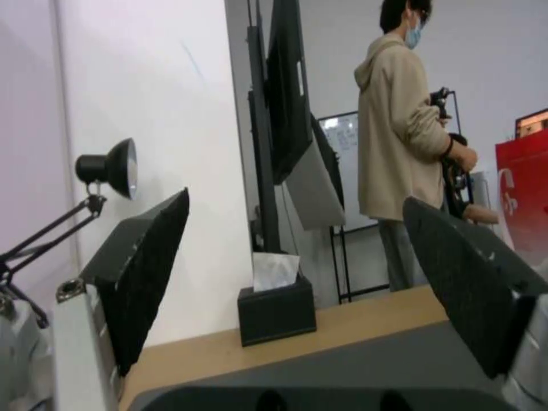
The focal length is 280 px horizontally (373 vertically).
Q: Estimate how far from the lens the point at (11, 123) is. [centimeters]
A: Approx. 84 cm.
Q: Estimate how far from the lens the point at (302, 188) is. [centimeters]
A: Approx. 203 cm.
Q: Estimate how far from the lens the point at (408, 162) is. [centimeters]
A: Approx. 128 cm.
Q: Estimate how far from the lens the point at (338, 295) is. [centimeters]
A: Approx. 280 cm.
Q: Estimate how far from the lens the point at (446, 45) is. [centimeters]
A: Approx. 320 cm.
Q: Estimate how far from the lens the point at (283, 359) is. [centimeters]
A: Approx. 62 cm.
